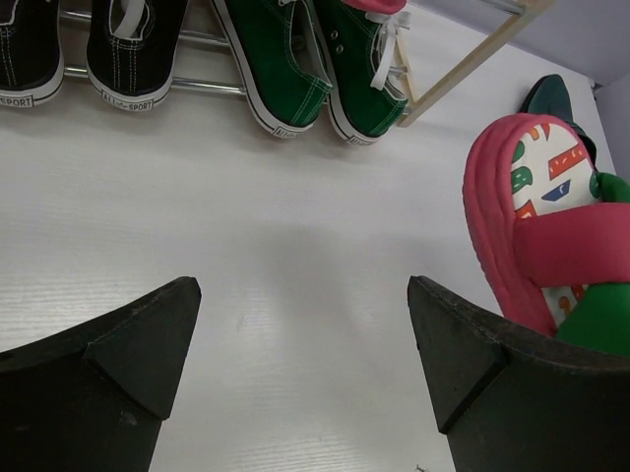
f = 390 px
Q1. When pixel columns are numbered from the right, which object has the smaller column index, the dark sneaker near [134, 33] or the green sneaker near [287, 90]?
A1. the green sneaker

Q2. To help a person at the camera spot the green sneaker near [287, 90], should I tell them it's left or right of the dark sneaker near [134, 33]?
A2. right

